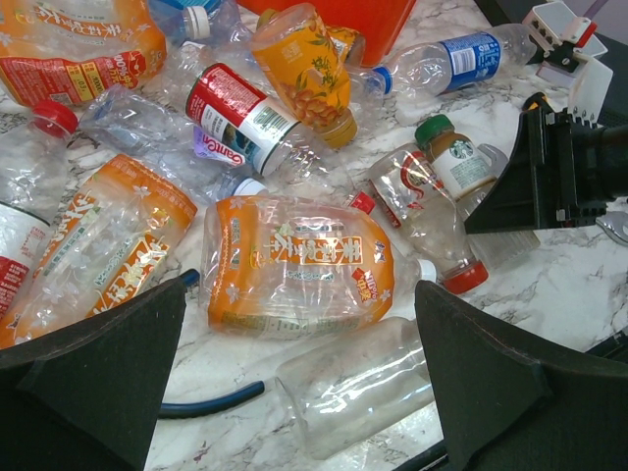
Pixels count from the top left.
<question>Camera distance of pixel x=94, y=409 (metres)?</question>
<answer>0.088m</answer>
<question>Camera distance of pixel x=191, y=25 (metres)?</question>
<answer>0.392m</answer>
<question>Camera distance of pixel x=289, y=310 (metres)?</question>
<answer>0.278m</answer>
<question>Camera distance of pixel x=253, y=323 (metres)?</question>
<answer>0.270m</answer>
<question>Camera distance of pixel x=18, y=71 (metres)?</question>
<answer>0.312m</answer>
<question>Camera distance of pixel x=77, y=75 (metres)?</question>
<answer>0.328m</answer>
